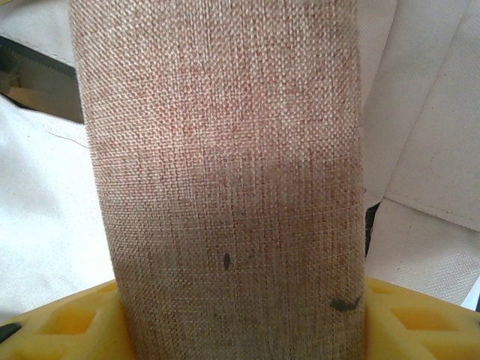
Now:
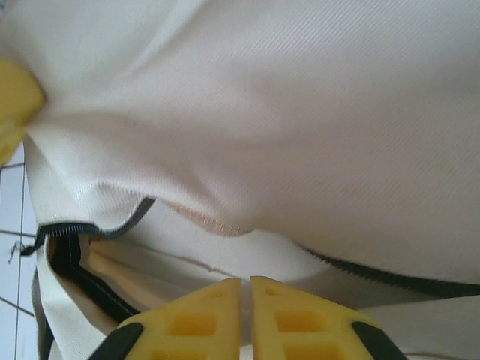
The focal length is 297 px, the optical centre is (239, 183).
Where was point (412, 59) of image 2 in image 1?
out of view
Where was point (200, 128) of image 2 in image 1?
out of view
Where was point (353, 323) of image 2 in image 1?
on the gripper
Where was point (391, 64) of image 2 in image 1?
out of view
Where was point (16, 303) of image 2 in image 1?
out of view
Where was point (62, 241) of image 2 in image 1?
out of view
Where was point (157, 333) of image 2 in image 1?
on the gripper
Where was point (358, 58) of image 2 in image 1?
out of view
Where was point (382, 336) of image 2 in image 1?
on the gripper
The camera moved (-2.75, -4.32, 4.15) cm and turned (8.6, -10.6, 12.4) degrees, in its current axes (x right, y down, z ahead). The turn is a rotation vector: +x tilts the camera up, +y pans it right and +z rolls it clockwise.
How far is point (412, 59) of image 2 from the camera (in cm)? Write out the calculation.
Same point in image 1: out of view, so can't triangulate
Depth by eye ≈ 9.0 cm
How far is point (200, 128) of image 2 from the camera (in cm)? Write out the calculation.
Same point in image 1: out of view, so can't triangulate
Depth by eye ≈ 11.6 cm
